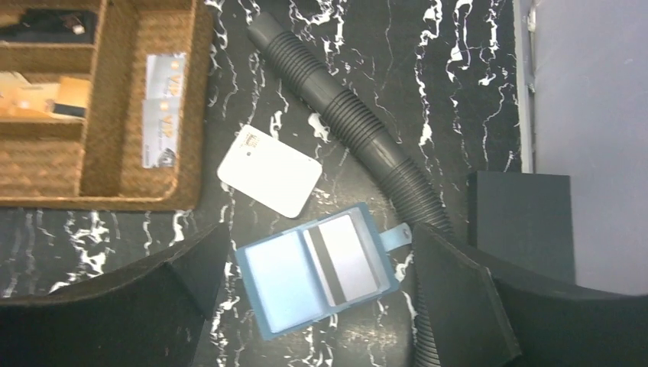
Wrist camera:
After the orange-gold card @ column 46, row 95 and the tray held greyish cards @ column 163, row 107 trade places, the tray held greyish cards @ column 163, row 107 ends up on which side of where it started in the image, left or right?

Left

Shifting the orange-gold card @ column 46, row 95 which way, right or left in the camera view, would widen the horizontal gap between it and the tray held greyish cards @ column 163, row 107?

Left

